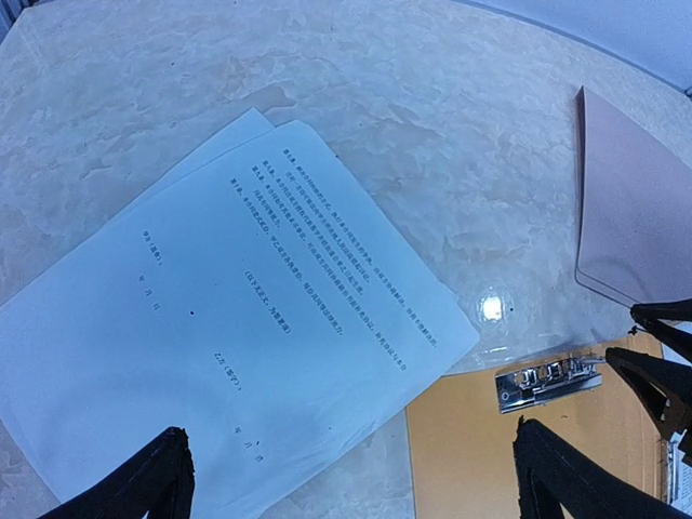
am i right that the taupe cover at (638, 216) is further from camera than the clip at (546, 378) Yes.
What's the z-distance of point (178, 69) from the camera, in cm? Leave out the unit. 27.9
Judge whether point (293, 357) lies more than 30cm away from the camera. No.
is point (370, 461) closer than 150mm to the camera No.
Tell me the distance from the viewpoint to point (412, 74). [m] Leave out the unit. 0.323
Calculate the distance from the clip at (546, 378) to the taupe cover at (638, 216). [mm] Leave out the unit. 227
